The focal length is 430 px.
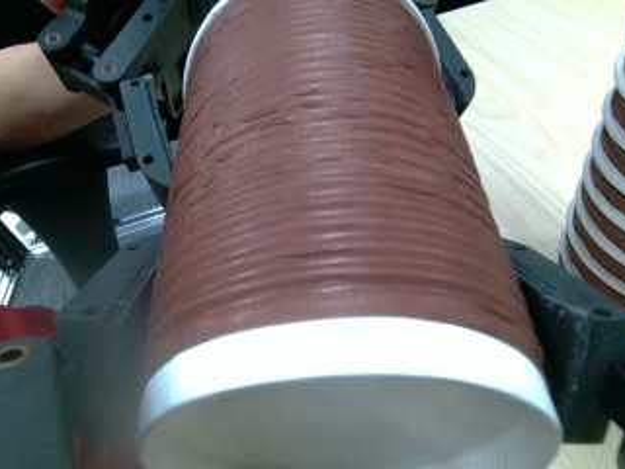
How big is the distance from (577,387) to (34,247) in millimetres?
1685

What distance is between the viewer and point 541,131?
317 mm

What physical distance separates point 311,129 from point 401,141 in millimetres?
14

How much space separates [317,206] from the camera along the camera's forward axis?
2.22 inches

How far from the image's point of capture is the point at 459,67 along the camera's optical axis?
0.458 feet

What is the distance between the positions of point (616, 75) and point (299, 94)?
13.4 centimetres

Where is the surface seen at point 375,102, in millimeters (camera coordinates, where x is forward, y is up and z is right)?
(70, 22, 10)

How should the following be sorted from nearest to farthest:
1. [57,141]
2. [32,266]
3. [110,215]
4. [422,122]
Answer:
[422,122] < [57,141] < [110,215] < [32,266]

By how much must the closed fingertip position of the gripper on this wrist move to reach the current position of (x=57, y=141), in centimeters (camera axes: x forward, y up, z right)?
(25.6, 9.1, -23.3)

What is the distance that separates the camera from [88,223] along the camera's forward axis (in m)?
0.449

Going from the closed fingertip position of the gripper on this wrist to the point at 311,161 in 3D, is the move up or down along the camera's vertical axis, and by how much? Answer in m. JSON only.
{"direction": "up", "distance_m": 0.017}

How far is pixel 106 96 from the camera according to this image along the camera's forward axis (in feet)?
0.423

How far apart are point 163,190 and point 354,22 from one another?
64 mm

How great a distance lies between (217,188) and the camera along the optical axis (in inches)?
2.56

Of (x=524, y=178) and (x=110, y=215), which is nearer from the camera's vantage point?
(x=524, y=178)

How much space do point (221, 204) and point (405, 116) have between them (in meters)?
0.033

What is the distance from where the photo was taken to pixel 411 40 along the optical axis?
0.088m

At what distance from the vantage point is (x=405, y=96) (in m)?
0.074

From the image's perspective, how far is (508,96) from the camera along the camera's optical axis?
13.99 inches

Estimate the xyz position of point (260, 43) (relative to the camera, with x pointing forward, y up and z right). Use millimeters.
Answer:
(81, 37, -10)

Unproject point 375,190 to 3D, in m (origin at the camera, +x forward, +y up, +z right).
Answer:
(0.058, 0.006, 0.008)

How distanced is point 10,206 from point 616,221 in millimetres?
476

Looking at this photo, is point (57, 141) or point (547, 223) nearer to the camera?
point (547, 223)

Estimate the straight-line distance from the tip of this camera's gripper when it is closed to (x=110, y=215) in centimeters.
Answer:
43.3

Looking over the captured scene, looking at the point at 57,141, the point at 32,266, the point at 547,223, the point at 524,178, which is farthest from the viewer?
the point at 32,266

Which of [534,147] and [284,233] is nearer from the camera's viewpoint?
[284,233]

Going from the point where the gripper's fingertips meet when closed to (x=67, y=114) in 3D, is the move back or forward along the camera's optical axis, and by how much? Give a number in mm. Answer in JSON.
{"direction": "forward", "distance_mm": 234}
